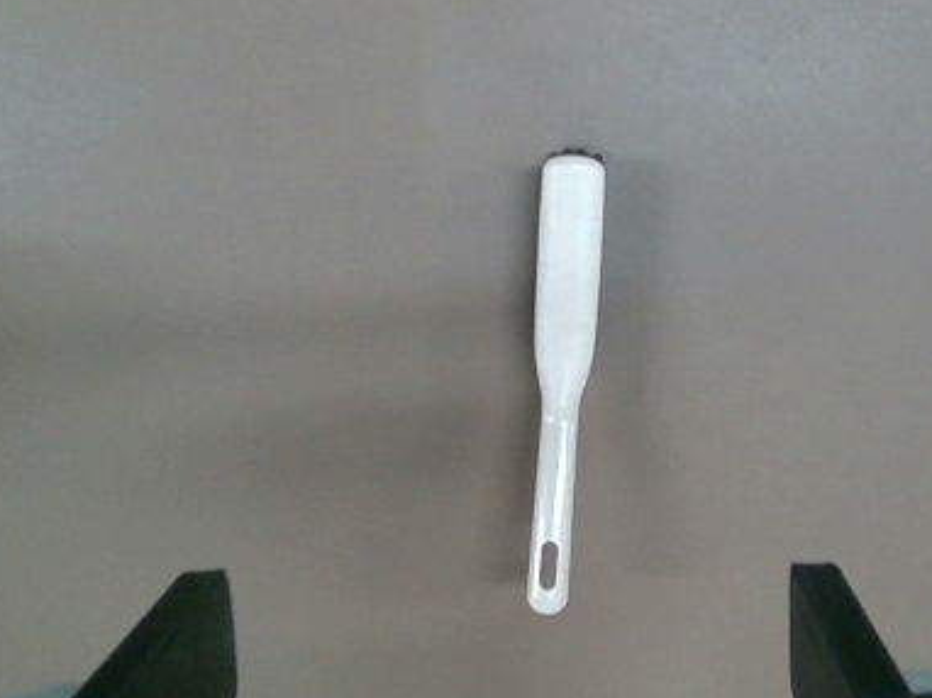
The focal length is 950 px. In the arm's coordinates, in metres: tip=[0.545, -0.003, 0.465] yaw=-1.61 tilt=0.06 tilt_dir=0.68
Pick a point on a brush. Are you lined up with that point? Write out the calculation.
Brush: pixel (569, 286)
Where the gripper would land: (578, 287)
Gap right in the picture ≈ -0.005 m
Gap up in the picture ≈ 0.000 m
Picture right, in the arm's axes = (cos(yaw), sin(yaw)) = (cos(-1.61), sin(-1.61)) = (-0.039, -0.999)
Picture up, in the arm's axes = (-sin(yaw), cos(yaw)) = (0.999, -0.039)
Move = gap right · picture right + gap up · picture up = -0.005 · (-0.039, -0.999) + 0.000 · (0.999, -0.039) = (0.000, 0.005) m
Target = tip + move = (0.545, -0.003) + (0.000, 0.005) = (0.545, 0.002) m
Length of the move = √(0.000² + 0.005²) = 0.005 m
Lined up (within 0.02 m)? 0.005 < 0.02, so yes
